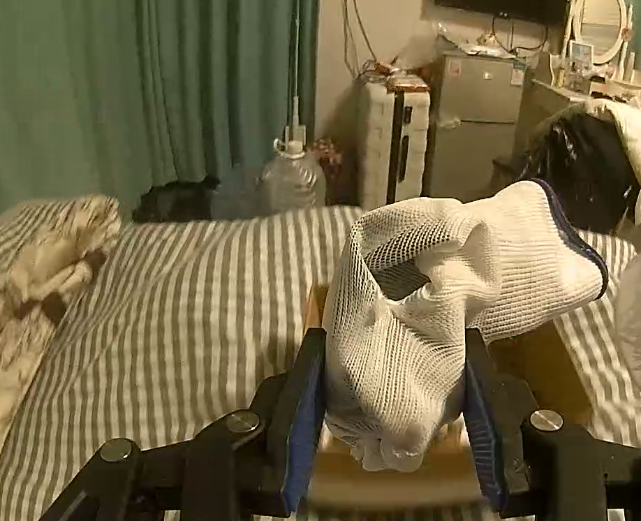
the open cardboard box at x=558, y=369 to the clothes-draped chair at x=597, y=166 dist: 1036 millimetres.
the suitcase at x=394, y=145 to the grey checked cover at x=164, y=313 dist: 1500 millimetres.
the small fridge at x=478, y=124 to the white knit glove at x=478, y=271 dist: 1871 millimetres.
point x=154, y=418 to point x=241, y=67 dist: 1950 millimetres.
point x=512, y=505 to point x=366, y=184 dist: 1866 millimetres.
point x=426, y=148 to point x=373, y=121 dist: 311 millimetres.
